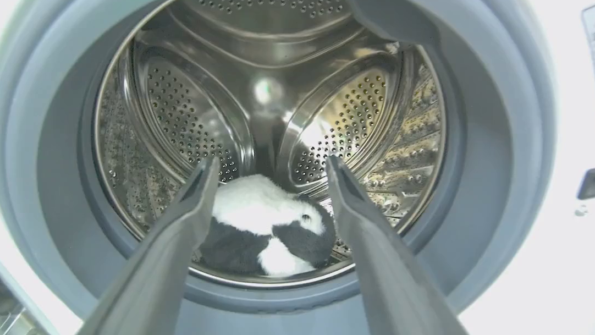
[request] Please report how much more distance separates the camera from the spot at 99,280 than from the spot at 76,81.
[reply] 4.8 centimeters.
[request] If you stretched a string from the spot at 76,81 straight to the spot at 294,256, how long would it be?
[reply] 31.1 centimeters.
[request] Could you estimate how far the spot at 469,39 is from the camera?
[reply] 12.3 centimeters.
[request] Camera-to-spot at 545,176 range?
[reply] 16.6 centimeters.
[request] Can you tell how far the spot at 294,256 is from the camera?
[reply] 37.1 centimeters.
